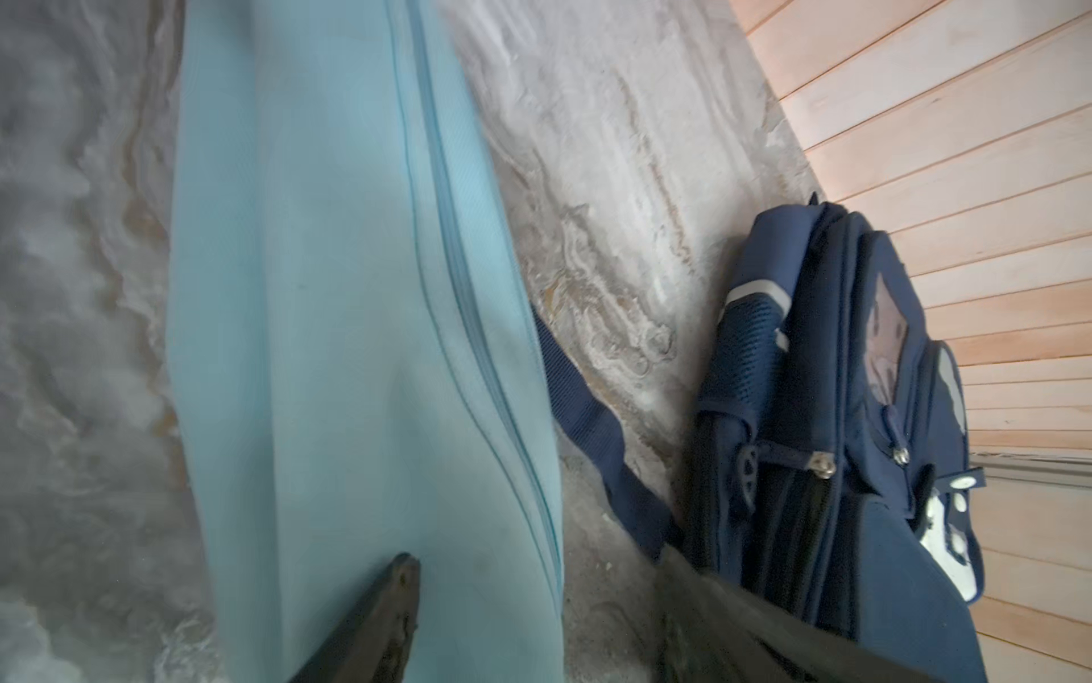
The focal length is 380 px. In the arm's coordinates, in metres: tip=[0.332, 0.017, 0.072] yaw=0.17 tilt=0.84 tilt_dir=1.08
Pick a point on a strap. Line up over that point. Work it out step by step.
Strap: pixel (586, 418)
Where the gripper would land: (438, 518)
Offset right in the picture: about 0.066 m
Offset up in the picture: about 0.034 m
Picture right, in the arm's axes = (cos(yaw), sin(yaw)) = (cos(0.17), sin(0.17)) = (0.986, 0.169)
Picture up, in the arm's axes = (-sin(yaw), cos(yaw)) = (-0.169, 0.986)
Move = offset right * picture right + offset up * picture up = 0.066 * (0.986, 0.169) + 0.034 * (-0.169, 0.986) = (0.059, 0.045) m
Target = tip + move = (0.332, 0.017) + (0.059, 0.045) = (0.391, 0.062) m
Length of the move = sqrt(0.059^2 + 0.045^2) = 0.074 m
Already lined up (within 0.02 m)? 0.074 >= 0.02, so no
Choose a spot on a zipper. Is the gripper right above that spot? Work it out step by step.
Zipper: pixel (464, 290)
Where the gripper would land: (438, 518)
Offset right in the picture: about -0.008 m (measured in the arm's xy plane; from this camera angle, the point appears right of the landing spot)
Offset up in the picture: about 0.072 m
Picture right, in the arm's axes = (cos(yaw), sin(yaw)) = (cos(0.17), sin(0.17)) = (0.986, 0.169)
Picture up, in the arm's axes = (-sin(yaw), cos(yaw)) = (-0.169, 0.986)
Move = offset right * picture right + offset up * picture up = -0.008 * (0.986, 0.169) + 0.072 * (-0.169, 0.986) = (-0.020, 0.070) m
Target = tip + move = (0.332, 0.017) + (-0.020, 0.070) = (0.312, 0.087) m
Length of the move = sqrt((-0.020)^2 + 0.070^2) = 0.073 m
Lined up (within 0.02 m)? 0.073 >= 0.02, so no
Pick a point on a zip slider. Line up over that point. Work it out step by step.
Zip slider: pixel (900, 449)
Where the gripper would land: (438, 518)
Offset right in the picture: about 0.320 m
Offset up in the picture: about 0.013 m
Picture right, in the arm's axes = (cos(yaw), sin(yaw)) = (cos(0.17), sin(0.17)) = (0.986, 0.169)
Picture up, in the arm's axes = (-sin(yaw), cos(yaw)) = (-0.169, 0.986)
Move = offset right * picture right + offset up * picture up = 0.320 * (0.986, 0.169) + 0.013 * (-0.169, 0.986) = (0.313, 0.067) m
Target = tip + move = (0.332, 0.017) + (0.313, 0.067) = (0.645, 0.084) m
Length of the move = sqrt(0.313^2 + 0.067^2) = 0.320 m
Already lined up (within 0.02 m)? 0.320 >= 0.02, so no
